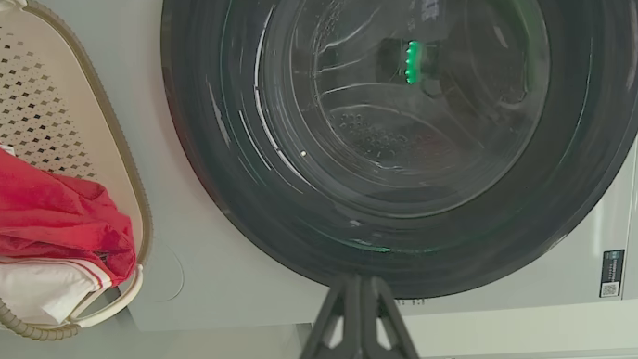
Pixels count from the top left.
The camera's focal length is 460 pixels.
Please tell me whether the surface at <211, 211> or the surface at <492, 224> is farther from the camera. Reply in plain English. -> In terms of distance to the camera, between the surface at <211, 211> and the surface at <492, 224> the larger belongs to the surface at <211, 211>.
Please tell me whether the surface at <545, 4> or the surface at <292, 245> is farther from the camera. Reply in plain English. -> In terms of distance to the camera, between the surface at <545, 4> and the surface at <292, 245> the larger belongs to the surface at <292, 245>.
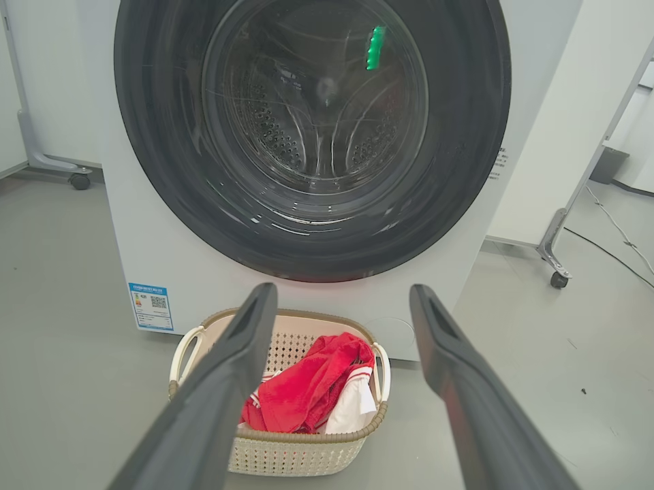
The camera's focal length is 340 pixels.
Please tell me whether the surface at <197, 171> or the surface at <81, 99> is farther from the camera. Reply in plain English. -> In terms of distance to the camera, between the surface at <197, 171> and the surface at <81, 99> the larger belongs to the surface at <81, 99>.
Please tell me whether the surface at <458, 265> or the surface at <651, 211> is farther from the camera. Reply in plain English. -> In terms of distance to the camera, between the surface at <458, 265> and the surface at <651, 211> the larger belongs to the surface at <651, 211>.
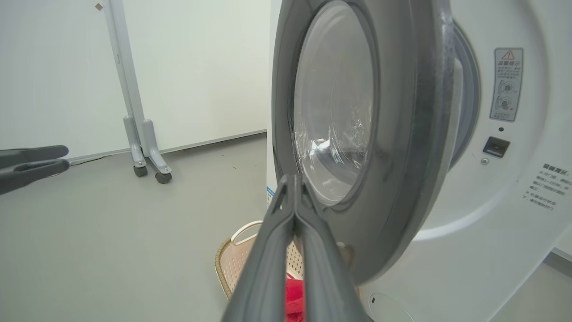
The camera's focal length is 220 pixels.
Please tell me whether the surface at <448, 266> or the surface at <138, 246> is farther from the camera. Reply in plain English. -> In terms of distance to the camera, between the surface at <448, 266> and the surface at <138, 246> the larger belongs to the surface at <138, 246>.
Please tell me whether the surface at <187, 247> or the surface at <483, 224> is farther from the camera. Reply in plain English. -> In terms of distance to the camera, between the surface at <187, 247> and the surface at <483, 224> the larger belongs to the surface at <187, 247>.
